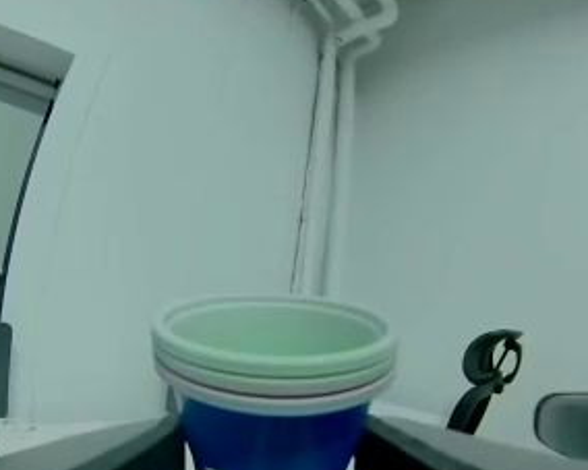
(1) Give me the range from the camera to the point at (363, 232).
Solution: The point at (363, 232) sits about 159.3 centimeters away.
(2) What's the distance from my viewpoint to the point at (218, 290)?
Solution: Estimated at 108.5 centimeters.
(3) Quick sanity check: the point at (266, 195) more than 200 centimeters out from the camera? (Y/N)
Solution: N
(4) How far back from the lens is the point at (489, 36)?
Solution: It's about 146.4 centimeters away.
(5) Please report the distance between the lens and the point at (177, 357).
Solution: It's 6.7 centimeters away.
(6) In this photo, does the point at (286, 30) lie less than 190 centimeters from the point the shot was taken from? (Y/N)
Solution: Y
